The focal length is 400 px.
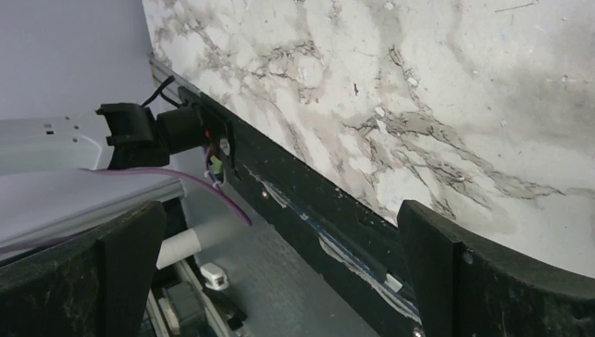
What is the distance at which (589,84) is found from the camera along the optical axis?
0.511ft

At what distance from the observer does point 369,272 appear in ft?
1.125

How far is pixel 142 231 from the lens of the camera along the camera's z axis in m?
0.127

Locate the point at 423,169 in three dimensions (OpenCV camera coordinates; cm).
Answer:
(7.9, 0.1, 25.0)

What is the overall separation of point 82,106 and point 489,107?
76.9 cm

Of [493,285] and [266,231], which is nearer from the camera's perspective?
[493,285]

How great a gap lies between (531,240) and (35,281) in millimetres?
210

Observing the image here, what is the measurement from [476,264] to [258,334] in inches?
29.54

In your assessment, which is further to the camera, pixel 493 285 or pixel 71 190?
pixel 71 190

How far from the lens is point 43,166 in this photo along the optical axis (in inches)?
17.81

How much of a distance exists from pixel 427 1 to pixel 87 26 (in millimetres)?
699

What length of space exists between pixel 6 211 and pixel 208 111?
0.504m

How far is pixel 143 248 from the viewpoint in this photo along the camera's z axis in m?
0.129

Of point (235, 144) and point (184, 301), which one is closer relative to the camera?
point (235, 144)

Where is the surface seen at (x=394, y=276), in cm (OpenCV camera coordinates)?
(7.7, 8.5, 32.0)

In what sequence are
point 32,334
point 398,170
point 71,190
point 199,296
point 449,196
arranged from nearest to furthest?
point 32,334, point 449,196, point 398,170, point 71,190, point 199,296

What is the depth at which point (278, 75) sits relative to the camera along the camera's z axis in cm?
36.8

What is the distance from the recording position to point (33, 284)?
7.5cm

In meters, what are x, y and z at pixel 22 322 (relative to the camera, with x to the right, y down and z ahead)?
(-0.049, 0.028, 0.072)

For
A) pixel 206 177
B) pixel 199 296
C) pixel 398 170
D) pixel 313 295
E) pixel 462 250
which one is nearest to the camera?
pixel 462 250

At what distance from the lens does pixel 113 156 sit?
496 mm

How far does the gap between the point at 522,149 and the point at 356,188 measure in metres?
0.146

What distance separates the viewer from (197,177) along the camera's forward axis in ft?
2.503
